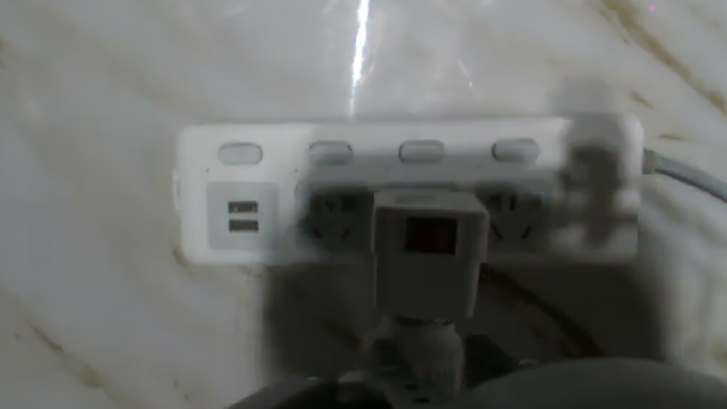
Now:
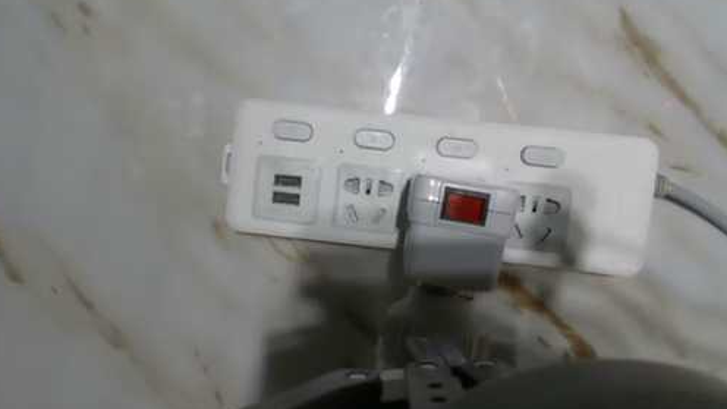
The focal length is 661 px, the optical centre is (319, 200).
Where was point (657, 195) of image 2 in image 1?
[646, 172]
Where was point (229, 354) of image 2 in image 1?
[210, 383]
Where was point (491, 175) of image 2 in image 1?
[461, 176]
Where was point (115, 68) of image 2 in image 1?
[43, 98]
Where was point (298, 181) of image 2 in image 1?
[254, 206]
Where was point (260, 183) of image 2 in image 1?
[213, 213]
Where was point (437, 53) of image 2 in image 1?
[392, 41]
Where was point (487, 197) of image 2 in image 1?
[454, 223]
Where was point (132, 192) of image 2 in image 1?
[84, 229]
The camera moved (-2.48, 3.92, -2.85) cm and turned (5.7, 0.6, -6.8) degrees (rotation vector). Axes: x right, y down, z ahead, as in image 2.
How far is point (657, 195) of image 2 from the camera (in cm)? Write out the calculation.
Same point in image 1: (646, 172)
Lens distortion: small
Without the rotation = (646, 172) rotated by (-5.7, -0.6, 6.8) degrees = (636, 276)
Shift in y = 276 − 195 = 81 px
Pixels from centre = 276 − 200 = 76 px
Depth = (focal length × move down − pixels from centre × move ahead) / shift = (661 × 3.92 − 76 × (-2.85)) / 81 = (2591.12 − (-216.6)) / 81 = 2807.72 / 81 = 34.7 cm
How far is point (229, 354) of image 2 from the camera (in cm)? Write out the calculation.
Same point in image 1: (210, 383)
Lens distortion: small
Without the rotation = (210, 383) rotated by (-5.7, -0.6, 6.8) degrees = (174, 441)
Shift in y = 441 − 354 = 87 px
Pixels from centre = 441 − 200 = 241 px
Depth = (focal length × move down − pixels from centre × move ahead) / shift = (661 × 3.92 − 241 × (-2.85)) / 87 = (2591.12 − (-686.85)) / 87 = 3277.97 / 87 = 37.7 cm
